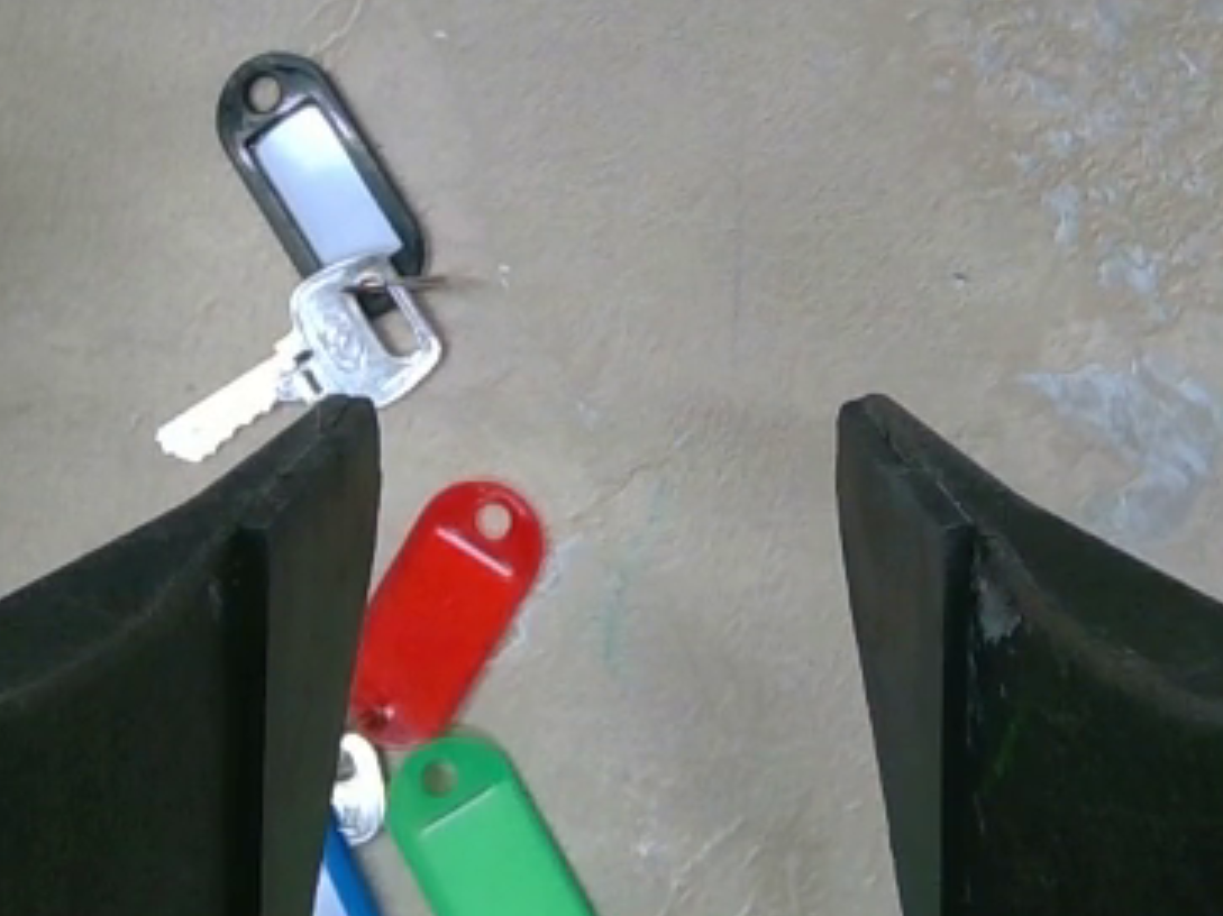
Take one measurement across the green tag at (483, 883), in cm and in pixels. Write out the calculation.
Physical size ≈ 2.2 cm
Edges: (435, 909), (553, 846)
Size in pixels = sqrt((553 - 435)^2 + (909 - 846)^2) = 134 px
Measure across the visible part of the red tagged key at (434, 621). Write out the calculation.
Physical size ≈ 4.9 cm
Edges: (368, 736), (511, 489)
Size in pixels = sqrt((511 - 368)^2 + (736 - 489)^2) = 285 px
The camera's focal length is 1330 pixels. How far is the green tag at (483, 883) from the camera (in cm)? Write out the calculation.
Distance = focal length * physical size / size in pixels = 1330 * 2.2 / 134 = 21.8 cm
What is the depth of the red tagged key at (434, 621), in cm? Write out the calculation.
Distance = focal length * physical size / size in pixels = 1330 * 4.9 / 285 = 22.9 cm
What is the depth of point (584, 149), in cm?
22.1
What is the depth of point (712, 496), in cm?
21.8
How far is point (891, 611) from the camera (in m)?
0.121
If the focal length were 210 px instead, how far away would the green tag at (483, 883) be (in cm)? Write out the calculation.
Distance = focal length * physical size / size in pixels = 210 * 2.2 / 134 = 3.4 cm
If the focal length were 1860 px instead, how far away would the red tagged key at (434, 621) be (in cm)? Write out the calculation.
Distance = focal length * physical size / size in pixels = 1860 * 4.9 / 285 = 32.0 cm
